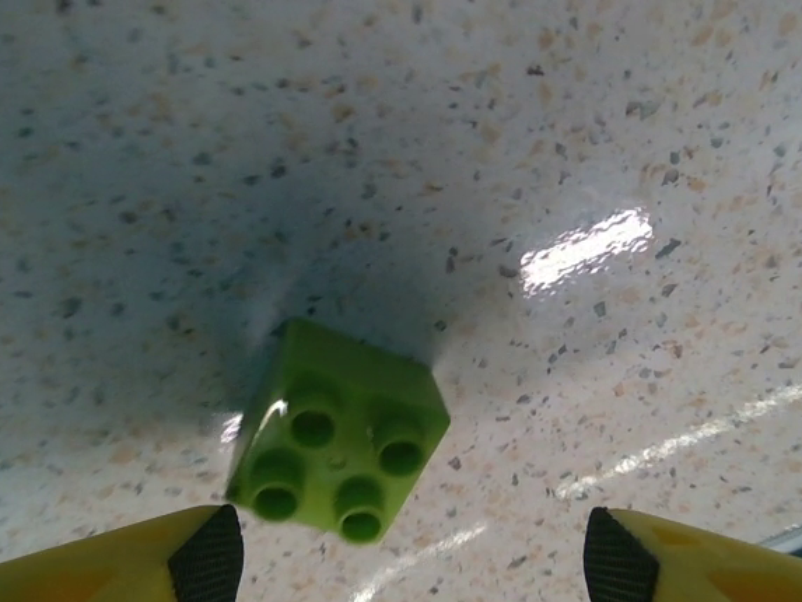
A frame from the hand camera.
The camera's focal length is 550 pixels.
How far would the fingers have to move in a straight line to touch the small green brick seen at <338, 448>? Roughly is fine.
Approximately 2 cm
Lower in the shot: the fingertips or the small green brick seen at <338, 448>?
The fingertips
